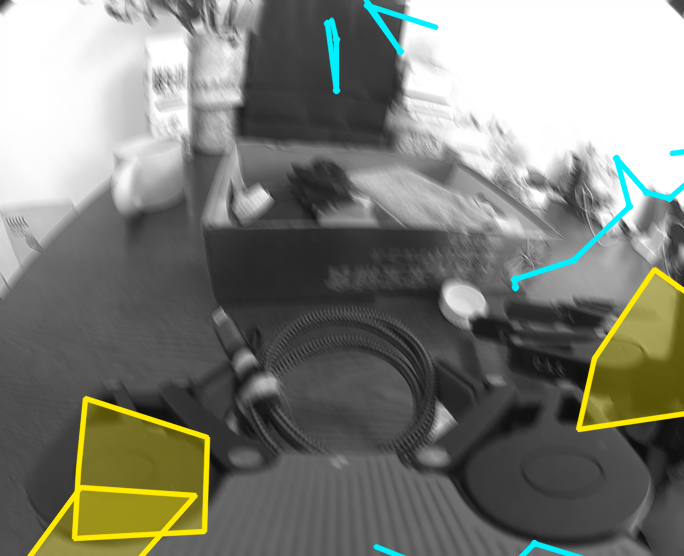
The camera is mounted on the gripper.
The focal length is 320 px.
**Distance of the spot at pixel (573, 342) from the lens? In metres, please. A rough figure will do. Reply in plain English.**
As far as I can tell, the spot at pixel (573, 342) is 0.15 meters from the camera.

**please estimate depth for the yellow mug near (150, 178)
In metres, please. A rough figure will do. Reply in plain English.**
Seen from the camera, the yellow mug near (150, 178) lies at a depth of 0.32 meters.

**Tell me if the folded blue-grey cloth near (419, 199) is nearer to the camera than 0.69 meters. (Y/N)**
Y.

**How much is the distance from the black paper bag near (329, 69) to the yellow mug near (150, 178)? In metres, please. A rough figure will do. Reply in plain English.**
The black paper bag near (329, 69) and the yellow mug near (150, 178) sit about 0.36 meters from each other.

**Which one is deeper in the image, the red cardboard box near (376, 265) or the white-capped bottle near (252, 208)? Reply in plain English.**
Comparing the white-capped bottle near (252, 208) with the red cardboard box near (376, 265), the object at greater depth is the white-capped bottle.

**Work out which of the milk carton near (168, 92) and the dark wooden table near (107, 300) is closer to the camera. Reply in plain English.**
Of the two, the milk carton near (168, 92) and the dark wooden table near (107, 300), the one nearest the camera is the dark wooden table.

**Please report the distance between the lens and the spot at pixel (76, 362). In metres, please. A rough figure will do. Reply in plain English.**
From the viewpoint of this photo, the spot at pixel (76, 362) is 0.17 meters away.

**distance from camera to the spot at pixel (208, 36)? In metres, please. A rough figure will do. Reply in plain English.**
The spot at pixel (208, 36) has a depth from the camera of 0.38 meters.

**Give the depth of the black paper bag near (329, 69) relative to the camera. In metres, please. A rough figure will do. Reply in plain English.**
From where the picture was taken, the black paper bag near (329, 69) is about 0.46 meters away.

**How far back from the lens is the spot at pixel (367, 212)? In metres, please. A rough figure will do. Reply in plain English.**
The z-distance from the camera to the spot at pixel (367, 212) is 0.30 meters.

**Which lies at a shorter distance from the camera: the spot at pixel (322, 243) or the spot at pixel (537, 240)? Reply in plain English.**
Comparing how far the spot at pixel (322, 243) and the spot at pixel (537, 240) are from the camera, the nearer is the spot at pixel (322, 243).

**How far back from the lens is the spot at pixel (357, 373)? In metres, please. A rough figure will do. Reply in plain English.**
The image puts the spot at pixel (357, 373) at a depth of 0.21 meters.

